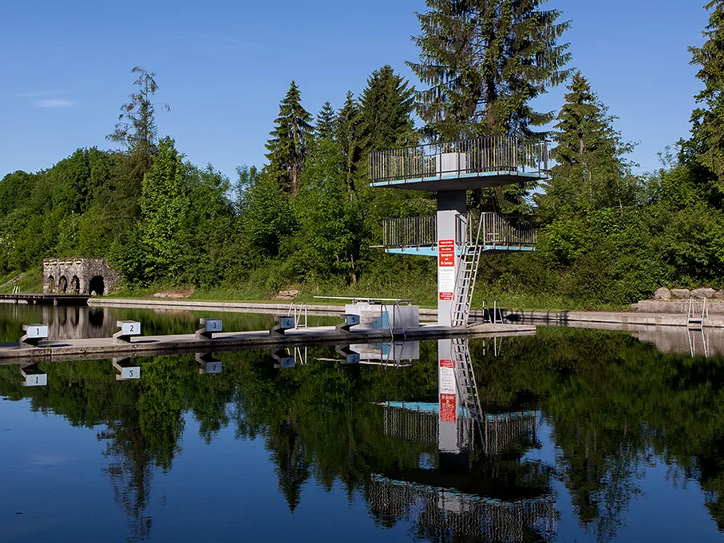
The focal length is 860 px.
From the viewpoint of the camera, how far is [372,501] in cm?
932

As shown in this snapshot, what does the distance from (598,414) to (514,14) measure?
1285 inches

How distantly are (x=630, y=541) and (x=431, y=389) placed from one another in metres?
8.81

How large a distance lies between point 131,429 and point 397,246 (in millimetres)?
19526

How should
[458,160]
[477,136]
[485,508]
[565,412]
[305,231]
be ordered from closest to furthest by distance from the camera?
[485,508], [565,412], [458,160], [477,136], [305,231]

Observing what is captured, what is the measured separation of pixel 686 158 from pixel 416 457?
39121mm

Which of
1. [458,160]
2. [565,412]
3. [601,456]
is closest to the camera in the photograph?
[601,456]

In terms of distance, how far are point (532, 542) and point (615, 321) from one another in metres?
30.4

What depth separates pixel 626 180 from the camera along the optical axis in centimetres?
5032

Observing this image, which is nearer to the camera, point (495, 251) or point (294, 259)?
point (495, 251)

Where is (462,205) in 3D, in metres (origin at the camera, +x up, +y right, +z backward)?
(2.24, 3.39, -29.24)

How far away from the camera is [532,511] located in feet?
29.4

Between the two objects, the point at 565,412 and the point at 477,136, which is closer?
the point at 565,412

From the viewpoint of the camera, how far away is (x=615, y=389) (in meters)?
17.3

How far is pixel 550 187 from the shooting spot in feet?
170

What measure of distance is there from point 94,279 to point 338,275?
25913 mm

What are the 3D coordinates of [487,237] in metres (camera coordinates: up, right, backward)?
(1.21, 4.41, -30.63)

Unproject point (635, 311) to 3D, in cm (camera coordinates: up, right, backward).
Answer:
(-177, 1220, -3926)

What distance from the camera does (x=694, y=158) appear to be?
4264 centimetres

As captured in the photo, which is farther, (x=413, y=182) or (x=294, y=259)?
(x=294, y=259)

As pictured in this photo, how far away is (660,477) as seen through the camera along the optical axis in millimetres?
10701

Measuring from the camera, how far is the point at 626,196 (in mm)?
50082

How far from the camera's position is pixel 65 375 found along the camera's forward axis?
18748mm
